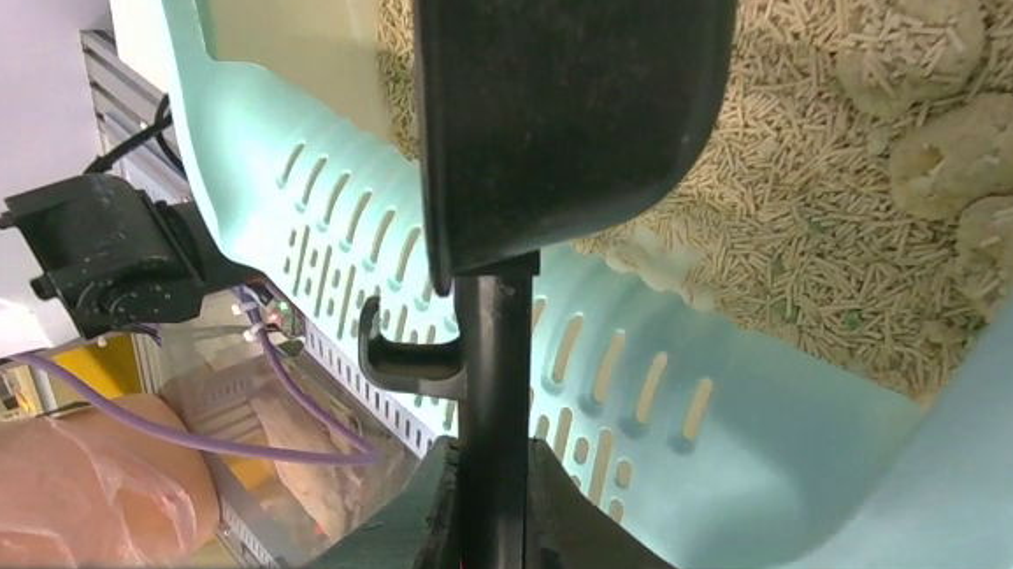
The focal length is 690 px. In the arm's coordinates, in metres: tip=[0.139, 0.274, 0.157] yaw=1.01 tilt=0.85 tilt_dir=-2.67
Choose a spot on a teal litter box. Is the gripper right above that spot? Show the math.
Teal litter box: at (747, 457)
Going straight down, the gripper lands at: (615, 381)
Error right in the image ≈ 0.040 m
Error up in the image ≈ -0.003 m
Image right, in the arm's axes = (cos(yaw), sin(yaw)) = (cos(1.01), sin(1.01)) = (0.532, 0.847)
Image up, in the arm's axes = (-sin(yaw), cos(yaw)) = (-0.847, 0.532)
Move = error right · image right + error up · image up = 0.040 · (0.532, 0.847) + (-0.003) · (-0.847, 0.532) = (0.024, 0.032) m
Target = tip + move = (0.139, 0.274) + (0.024, 0.032) = (0.163, 0.306) m
Distance to move = √(0.024² + 0.032²) = 0.040 m
Lined up (within 0.02 m)? 0.040 ≥ 0.02, so no
